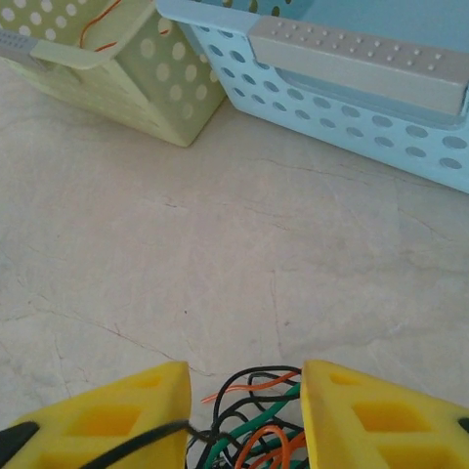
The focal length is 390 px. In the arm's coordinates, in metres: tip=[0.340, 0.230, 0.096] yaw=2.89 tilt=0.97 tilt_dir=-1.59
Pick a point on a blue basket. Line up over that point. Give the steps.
Blue basket: pixel (370, 108)
Where the gripper would land: (306, 403)
Error right in the picture: about 0.044 m
Error up in the picture: about 0.103 m
Picture right, in the arm's axes = (cos(yaw), sin(yaw)) = (cos(2.89), sin(2.89)) = (-0.969, 0.249)
Picture up, in the arm's axes = (-sin(yaw), cos(yaw)) = (-0.249, -0.969)
Move = error right * picture right + error up * picture up = 0.044 * (-0.969, 0.249) + 0.103 * (-0.249, -0.969) = (-0.068, -0.089) m
Goal = tip + move = (0.340, 0.230) + (-0.068, -0.089) = (0.272, 0.141) m
Distance to move = sqrt((-0.068)^2 + (-0.089)^2) = 0.112 m
Already lined up (within 0.02 m)? 0.112 >= 0.02, so no
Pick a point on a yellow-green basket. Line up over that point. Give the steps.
Yellow-green basket: pixel (127, 59)
Where the gripper would land: (306, 403)
Error right in the picture: about -0.058 m
Error up in the picture: about 0.146 m
Picture right, in the arm's axes = (cos(yaw), sin(yaw)) = (cos(2.89), sin(2.89)) = (-0.969, 0.249)
Picture up, in the arm's axes = (-sin(yaw), cos(yaw)) = (-0.249, -0.969)
Move = error right * picture right + error up * picture up = -0.058 * (-0.969, 0.249) + 0.146 * (-0.249, -0.969) = (0.020, -0.156) m
Goal = tip + move = (0.340, 0.230) + (0.020, -0.156) = (0.360, 0.074) m
Distance to move = sqrt(0.020^2 + (-0.156)^2) = 0.157 m
Already lined up (within 0.02 m)? 0.157 >= 0.02, so no
